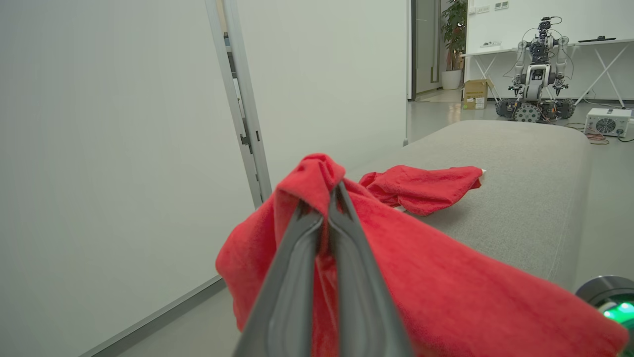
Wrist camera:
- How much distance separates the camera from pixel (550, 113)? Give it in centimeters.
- Somewhere near 215.7 centimeters.
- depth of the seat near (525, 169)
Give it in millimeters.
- Close to 614 millimeters.
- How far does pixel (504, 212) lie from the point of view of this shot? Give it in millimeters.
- 464 millimeters, roughly.
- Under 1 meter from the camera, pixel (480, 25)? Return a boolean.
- false
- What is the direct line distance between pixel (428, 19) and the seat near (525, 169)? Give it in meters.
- I'd say 4.123 meters.
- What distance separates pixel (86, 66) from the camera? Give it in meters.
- Its depth is about 0.501 meters.
